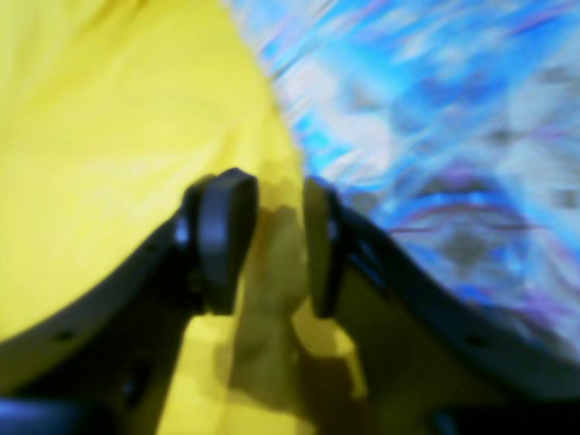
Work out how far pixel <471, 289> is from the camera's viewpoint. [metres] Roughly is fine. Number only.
0.13
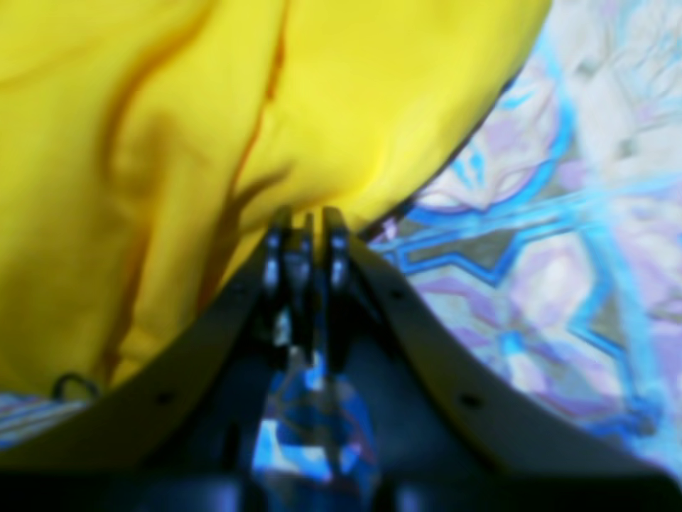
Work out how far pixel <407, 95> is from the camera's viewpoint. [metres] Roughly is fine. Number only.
0.13
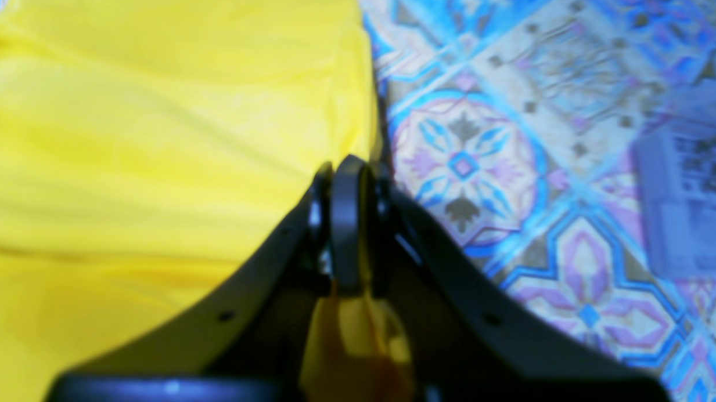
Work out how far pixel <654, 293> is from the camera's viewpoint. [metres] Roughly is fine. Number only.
0.15
